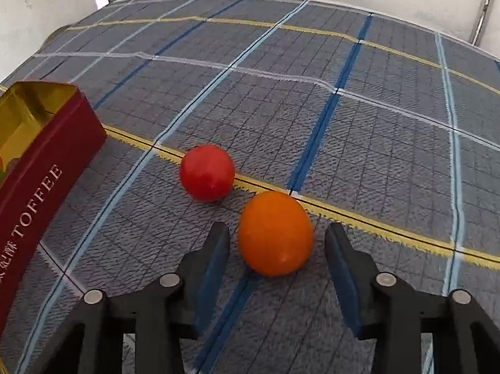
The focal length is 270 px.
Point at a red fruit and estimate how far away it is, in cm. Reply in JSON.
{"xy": [207, 169], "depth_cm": 13.4}
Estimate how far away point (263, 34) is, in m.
0.283
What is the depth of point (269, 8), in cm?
34.6
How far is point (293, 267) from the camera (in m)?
0.109
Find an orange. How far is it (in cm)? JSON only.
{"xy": [274, 229], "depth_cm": 10.7}
